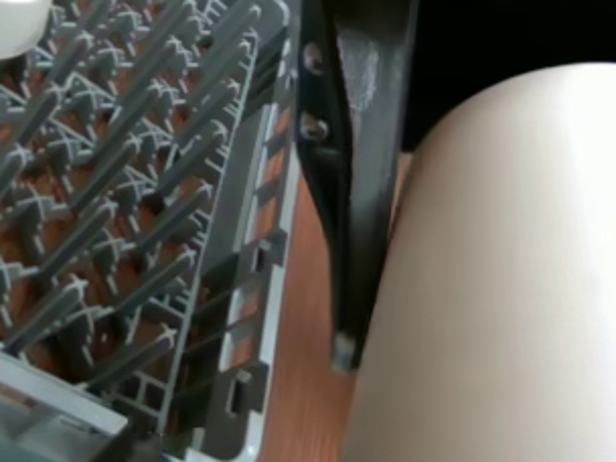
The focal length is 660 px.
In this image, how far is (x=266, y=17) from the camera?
59.9 cm

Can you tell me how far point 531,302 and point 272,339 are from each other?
30.4cm

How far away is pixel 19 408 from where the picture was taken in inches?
10.54

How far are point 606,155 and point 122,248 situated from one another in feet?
1.234

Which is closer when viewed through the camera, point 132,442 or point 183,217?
point 132,442

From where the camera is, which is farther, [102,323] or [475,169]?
[102,323]

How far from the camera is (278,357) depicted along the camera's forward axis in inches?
19.78

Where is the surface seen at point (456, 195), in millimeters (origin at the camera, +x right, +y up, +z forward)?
(21, 5, 96)

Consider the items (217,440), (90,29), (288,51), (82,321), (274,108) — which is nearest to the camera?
(217,440)

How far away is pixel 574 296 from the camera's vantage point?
0.225 feet

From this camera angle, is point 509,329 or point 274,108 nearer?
point 509,329

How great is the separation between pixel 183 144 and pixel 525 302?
46.0 cm

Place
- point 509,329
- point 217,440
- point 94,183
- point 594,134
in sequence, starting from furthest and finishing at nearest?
point 94,183, point 217,440, point 594,134, point 509,329

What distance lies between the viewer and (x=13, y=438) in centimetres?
28.6

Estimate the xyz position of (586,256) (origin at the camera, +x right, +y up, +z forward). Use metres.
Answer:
(0.029, -0.003, 0.072)

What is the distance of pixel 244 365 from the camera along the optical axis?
1.202 ft

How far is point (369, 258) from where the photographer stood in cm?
10.5

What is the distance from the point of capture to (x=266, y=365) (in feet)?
1.165

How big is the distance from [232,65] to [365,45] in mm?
443

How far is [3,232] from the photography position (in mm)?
381

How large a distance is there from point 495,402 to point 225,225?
412 mm

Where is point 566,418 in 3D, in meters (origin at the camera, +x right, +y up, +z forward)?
(0.024, -0.017, 0.063)

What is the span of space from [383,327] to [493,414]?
26 mm
